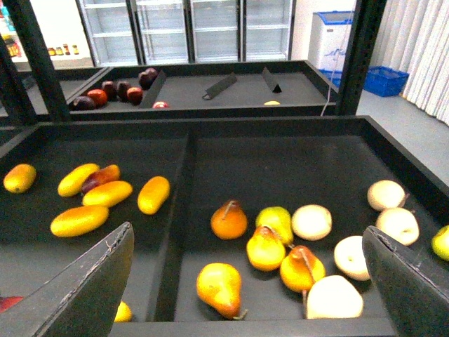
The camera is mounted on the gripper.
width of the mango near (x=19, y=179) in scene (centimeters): 9.7
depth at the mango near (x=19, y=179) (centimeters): 77.8
